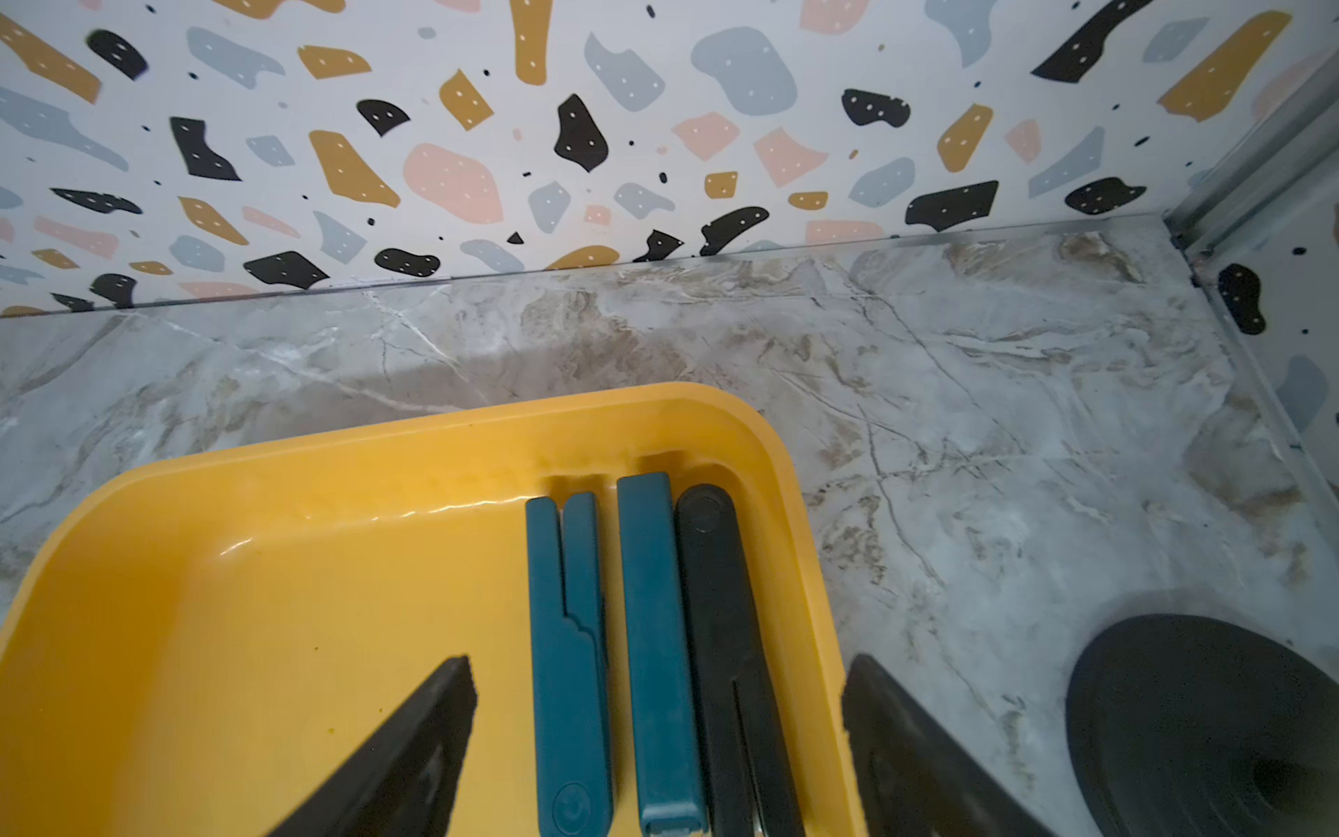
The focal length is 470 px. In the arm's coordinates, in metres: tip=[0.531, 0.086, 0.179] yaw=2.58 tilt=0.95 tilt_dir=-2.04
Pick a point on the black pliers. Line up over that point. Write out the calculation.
Black pliers: at (718, 614)
Where the gripper would land: (698, 679)
Gap right in the image ≈ 0.010 m
Gap up in the image ≈ 0.025 m
Image right, in the arm's axes = (cos(yaw), sin(yaw)) = (cos(2.58), sin(2.58)) = (-0.846, 0.533)
Image up, in the arm's axes = (-sin(yaw), cos(yaw)) = (-0.533, -0.846)
Move = gap right · image right + gap up · image up = 0.010 · (-0.846, 0.533) + 0.025 · (-0.533, -0.846) = (-0.022, -0.016) m
New position = tip + move = (0.531, 0.086) + (-0.022, -0.016) = (0.509, 0.070) m
Distance to move = √((-0.022)² + (-0.016)²) = 0.027 m
Lined up already (within 0.02 m)? 0.027 ≥ 0.02, so no
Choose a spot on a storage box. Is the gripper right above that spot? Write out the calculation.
Storage box: at (218, 579)
Where the gripper would land: (698, 679)
Gap right in the image ≈ -0.283 m
Gap up in the image ≈ 0.045 m
Image right, in the arm's axes = (cos(yaw), sin(yaw)) = (cos(2.58), sin(2.58)) = (-0.846, 0.533)
Image up, in the arm's axes = (-sin(yaw), cos(yaw)) = (-0.533, -0.846)
Move = gap right · image right + gap up · image up = -0.283 · (-0.846, 0.533) + 0.045 · (-0.533, -0.846) = (0.215, -0.189) m
New position = tip + move = (0.531, 0.086) + (0.215, -0.189) = (0.746, -0.103) m
Distance to move = √(0.215² + (-0.189)²) = 0.286 m
Lined up (within 0.02 m)? 0.286 ≥ 0.02, so no
